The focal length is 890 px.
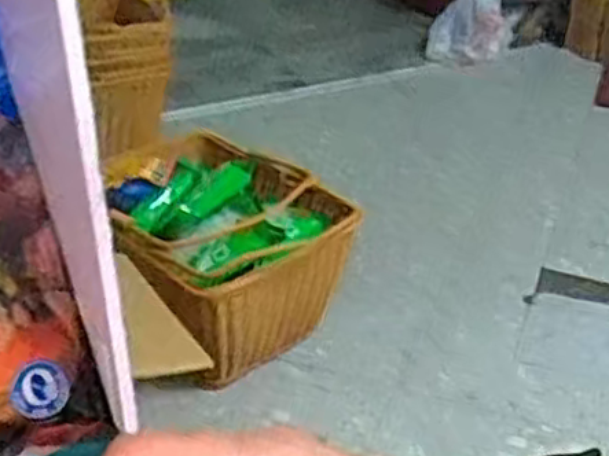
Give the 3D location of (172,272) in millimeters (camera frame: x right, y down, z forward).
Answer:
(-192, 67, 1381)

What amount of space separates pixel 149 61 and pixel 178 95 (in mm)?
820

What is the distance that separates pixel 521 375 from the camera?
1.540m

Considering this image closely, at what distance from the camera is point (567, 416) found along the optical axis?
145.1 centimetres

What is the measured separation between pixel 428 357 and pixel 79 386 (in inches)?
41.44

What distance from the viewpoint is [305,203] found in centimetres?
162.0

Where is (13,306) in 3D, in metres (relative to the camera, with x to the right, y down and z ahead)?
(-0.179, 0.049, 0.588)

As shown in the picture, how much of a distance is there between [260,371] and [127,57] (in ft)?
2.793

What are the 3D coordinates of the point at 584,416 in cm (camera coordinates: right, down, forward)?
(47.0, 31.6, 145.3)

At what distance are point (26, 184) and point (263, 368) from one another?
3.190 ft

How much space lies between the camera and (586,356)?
5.184 ft

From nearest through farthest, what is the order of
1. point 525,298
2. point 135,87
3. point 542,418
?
point 542,418, point 525,298, point 135,87

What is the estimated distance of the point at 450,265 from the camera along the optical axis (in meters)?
1.810

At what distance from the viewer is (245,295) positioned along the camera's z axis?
4.568 ft

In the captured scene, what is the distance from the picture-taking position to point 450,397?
1498 mm

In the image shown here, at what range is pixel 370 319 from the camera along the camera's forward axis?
1.678m

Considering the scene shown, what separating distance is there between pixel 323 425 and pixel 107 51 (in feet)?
3.348

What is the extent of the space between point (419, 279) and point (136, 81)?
785 millimetres

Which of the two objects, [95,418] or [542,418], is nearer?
[95,418]

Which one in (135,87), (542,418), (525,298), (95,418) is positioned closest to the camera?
(95,418)

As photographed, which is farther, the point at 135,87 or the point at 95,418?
the point at 135,87

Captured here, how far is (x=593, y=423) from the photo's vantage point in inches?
56.70
